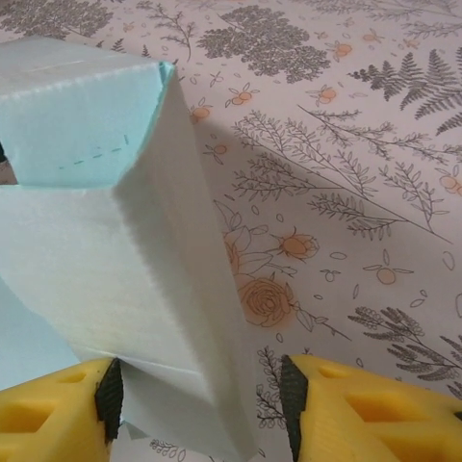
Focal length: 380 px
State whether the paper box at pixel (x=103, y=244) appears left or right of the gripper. left
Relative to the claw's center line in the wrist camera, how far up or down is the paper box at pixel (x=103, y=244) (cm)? 4.3 up
